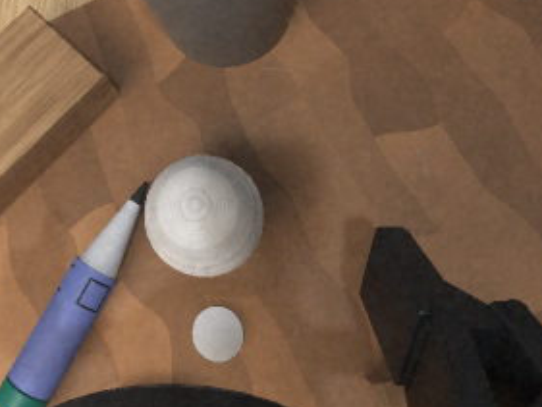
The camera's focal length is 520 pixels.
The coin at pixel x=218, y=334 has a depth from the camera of 0.20 m.
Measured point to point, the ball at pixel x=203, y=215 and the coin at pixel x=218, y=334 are 0.06 m apart.
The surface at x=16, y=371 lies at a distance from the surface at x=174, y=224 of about 0.08 m.
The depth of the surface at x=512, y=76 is 0.22 m.
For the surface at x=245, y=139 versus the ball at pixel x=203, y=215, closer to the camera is the ball at pixel x=203, y=215.
